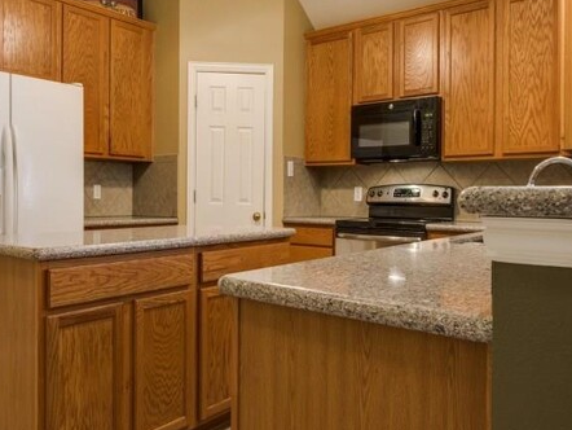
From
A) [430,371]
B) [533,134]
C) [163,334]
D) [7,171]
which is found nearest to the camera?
[430,371]

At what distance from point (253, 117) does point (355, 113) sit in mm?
836

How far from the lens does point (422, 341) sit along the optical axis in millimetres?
869

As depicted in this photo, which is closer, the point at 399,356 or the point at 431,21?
the point at 399,356

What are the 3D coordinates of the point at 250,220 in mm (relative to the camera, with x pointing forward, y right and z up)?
(4147, -294, -41)

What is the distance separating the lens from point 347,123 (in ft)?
13.9

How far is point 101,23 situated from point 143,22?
38 centimetres

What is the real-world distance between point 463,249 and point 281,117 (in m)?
2.72

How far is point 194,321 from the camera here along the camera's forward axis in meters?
2.12

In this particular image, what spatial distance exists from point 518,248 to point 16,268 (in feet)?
5.08

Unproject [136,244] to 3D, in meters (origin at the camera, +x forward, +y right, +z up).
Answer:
(1.85, -0.55, -0.10)

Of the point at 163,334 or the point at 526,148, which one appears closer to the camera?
the point at 163,334

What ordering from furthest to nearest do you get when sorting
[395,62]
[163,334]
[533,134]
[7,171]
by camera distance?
1. [395,62]
2. [533,134]
3. [7,171]
4. [163,334]

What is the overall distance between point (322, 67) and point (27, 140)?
248 centimetres

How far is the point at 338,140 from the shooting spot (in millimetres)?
4294

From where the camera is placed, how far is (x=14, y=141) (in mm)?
2765

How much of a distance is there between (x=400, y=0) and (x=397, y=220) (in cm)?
174

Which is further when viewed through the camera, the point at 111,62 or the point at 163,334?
the point at 111,62

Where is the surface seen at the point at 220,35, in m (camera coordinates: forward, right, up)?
(4.11, -0.54, 1.48)

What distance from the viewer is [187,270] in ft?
6.82

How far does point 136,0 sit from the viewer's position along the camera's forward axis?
4133 millimetres

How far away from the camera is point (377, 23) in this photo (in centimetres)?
404

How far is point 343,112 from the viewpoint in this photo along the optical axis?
426 cm
